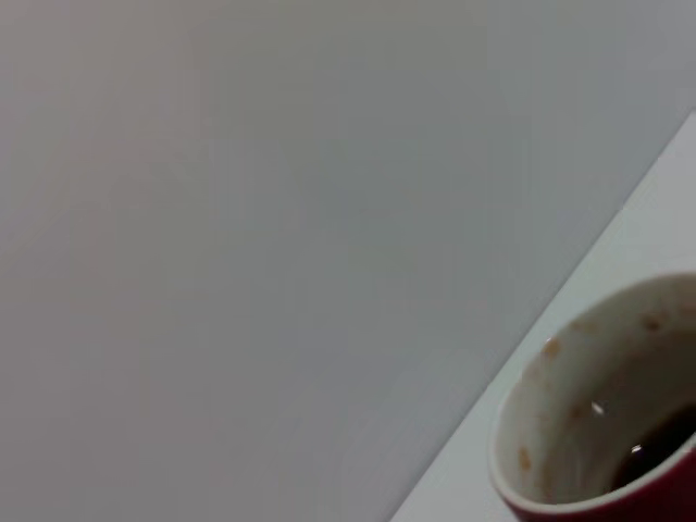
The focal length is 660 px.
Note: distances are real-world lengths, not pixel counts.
Q: The spot at pixel column 289, row 28 and the spot at pixel column 164, row 470: distance? Tell me briefly.
A: That's roughly 257 mm.
Q: What is the distance between the camera and the spot at pixel column 494, row 15? Tell me briefly.
A: It's roughly 436 mm from the lens.
Q: Tell me whether the spot at pixel column 427, row 459 is closer to the camera than the spot at pixel column 164, row 470. True or false?
A: false
Q: Give the depth of the spot at pixel column 289, row 28 relative to the camera. Tell me briefly.
A: That's 381 mm.
Q: The spot at pixel column 95, row 380 and the spot at pixel column 343, row 36: distance? Tell me briefly.
A: About 239 mm, straight-line.
